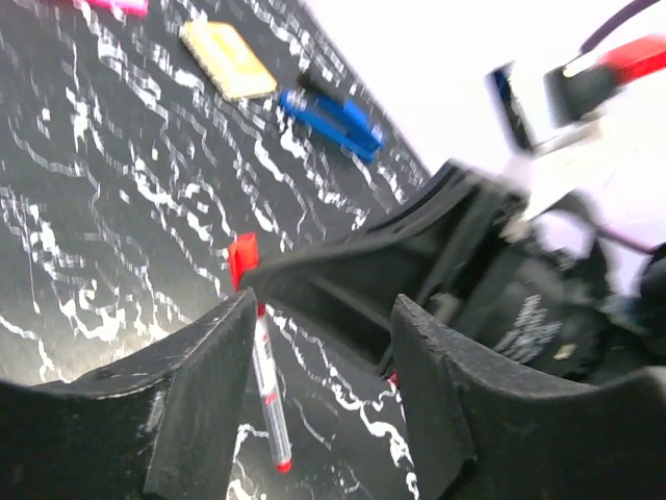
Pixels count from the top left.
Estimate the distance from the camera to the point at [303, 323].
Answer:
19.6cm
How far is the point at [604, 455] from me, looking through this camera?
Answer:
4.0cm
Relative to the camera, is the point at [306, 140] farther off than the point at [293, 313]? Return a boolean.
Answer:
true
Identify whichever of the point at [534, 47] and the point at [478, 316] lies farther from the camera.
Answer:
the point at [534, 47]
